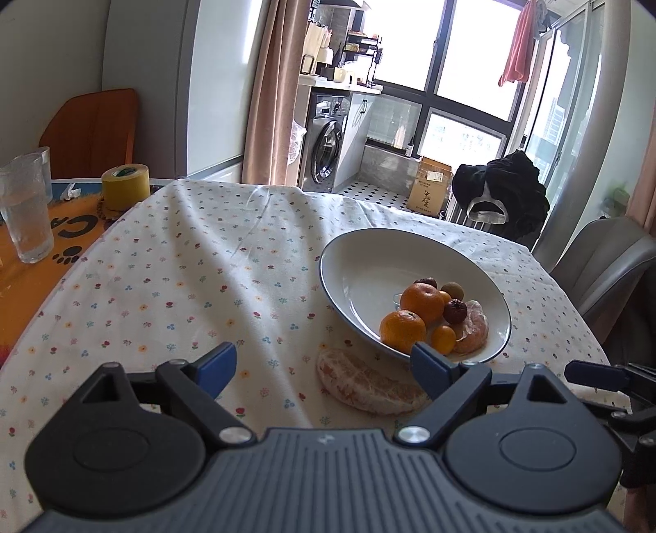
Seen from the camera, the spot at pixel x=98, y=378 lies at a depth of 3 inches.
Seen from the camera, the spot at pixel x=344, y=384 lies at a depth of 8 inches.
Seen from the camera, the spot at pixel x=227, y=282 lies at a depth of 11 inches.
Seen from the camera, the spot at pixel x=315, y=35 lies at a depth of 50 inches.
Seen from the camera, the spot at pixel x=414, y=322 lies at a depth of 9 inches.
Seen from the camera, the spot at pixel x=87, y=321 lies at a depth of 8 inches.
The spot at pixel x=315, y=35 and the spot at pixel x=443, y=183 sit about 60 inches from each other.
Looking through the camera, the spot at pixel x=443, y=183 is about 89 inches away.
